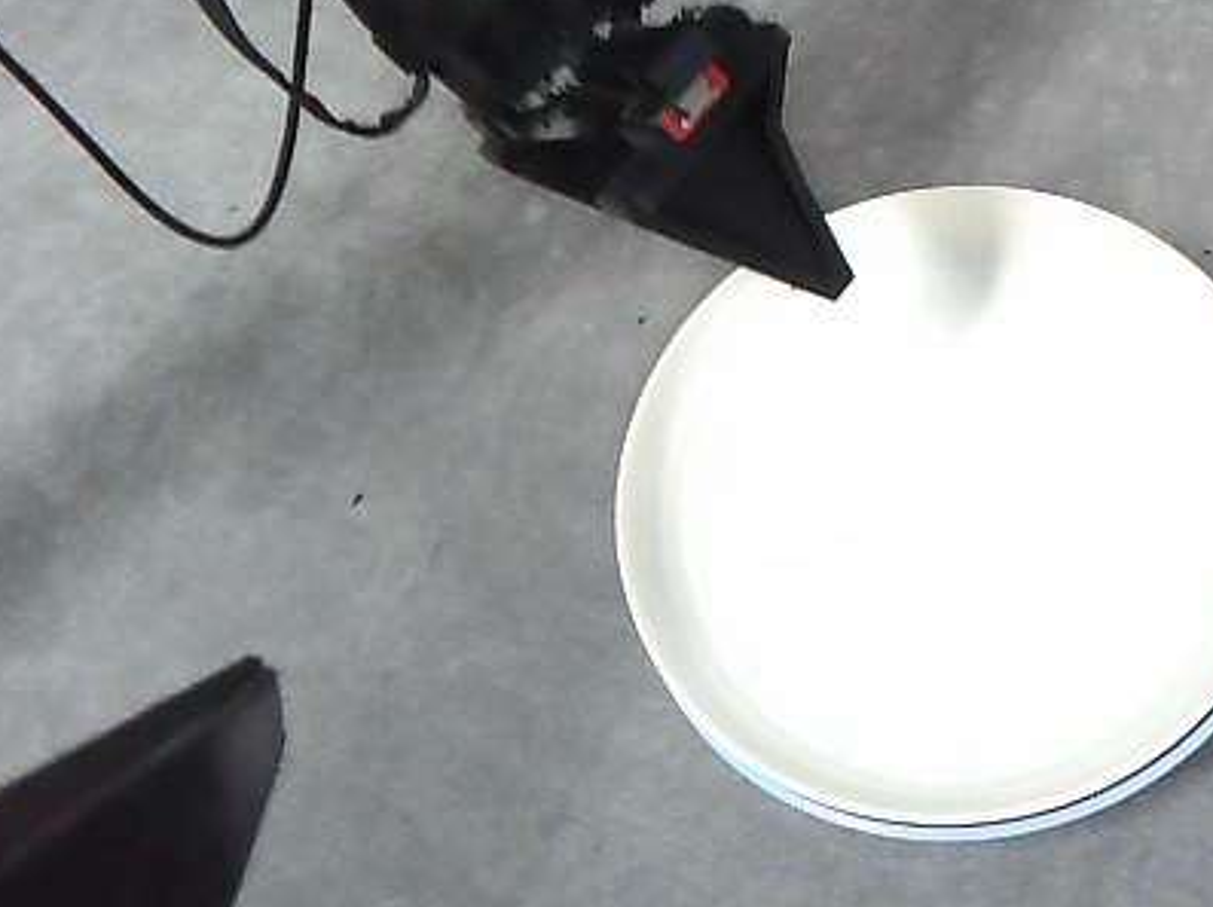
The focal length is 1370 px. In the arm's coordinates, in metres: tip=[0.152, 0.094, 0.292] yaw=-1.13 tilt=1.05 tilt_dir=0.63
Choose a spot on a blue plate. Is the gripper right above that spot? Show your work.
Blue plate: pixel (1012, 829)
Where the gripper would land: below the picture
Gap right in the picture ~ -0.020 m
Gap up in the picture ~ 0.073 m
Picture right, in the arm's axes = (cos(yaw), sin(yaw)) = (cos(-1.13), sin(-1.13)) = (0.427, -0.904)
Picture up, in the arm's axes = (-sin(yaw), cos(yaw)) = (0.904, 0.427)
Move = gap right * picture right + gap up * picture up = -0.020 * (0.427, -0.904) + 0.073 * (0.904, 0.427) = (0.057, 0.049) m
New position = tip + move = (0.152, 0.094) + (0.057, 0.049) = (0.209, 0.143) m
Distance to move = sqrt(0.057**2 + 0.049**2) = 0.075 m
Lined up (within 0.02 m)? 0.075 >= 0.02, so no
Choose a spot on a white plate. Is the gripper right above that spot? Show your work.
White plate: pixel (957, 496)
Where the gripper would land: below the picture
Gap right in the picture ~ -0.027 m
Gap up in the picture ~ 0.181 m
Picture right, in the arm's axes = (cos(yaw), sin(yaw)) = (cos(-1.13), sin(-1.13)) = (0.427, -0.904)
Picture up, in the arm's axes = (-sin(yaw), cos(yaw)) = (0.904, 0.427)
Move = gap right * picture right + gap up * picture up = -0.027 * (0.427, -0.904) + 0.181 * (0.904, 0.427) = (0.152, 0.102) m
New position = tip + move = (0.152, 0.094) + (0.152, 0.102) = (0.304, 0.196) m
Distance to move = sqrt(0.152**2 + 0.102**2) = 0.183 m
Lined up (within 0.02 m)? 0.183 >= 0.02, so no
